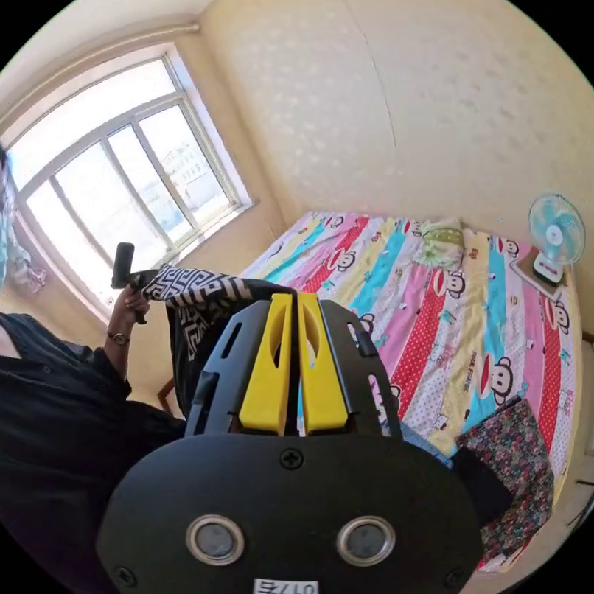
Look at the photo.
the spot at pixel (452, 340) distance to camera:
666 millimetres.
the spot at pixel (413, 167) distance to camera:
982 millimetres.
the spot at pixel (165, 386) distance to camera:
1703 millimetres.
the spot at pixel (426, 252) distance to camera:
994 millimetres.
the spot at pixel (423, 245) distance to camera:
1032 millimetres.
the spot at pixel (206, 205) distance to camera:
1719 millimetres.
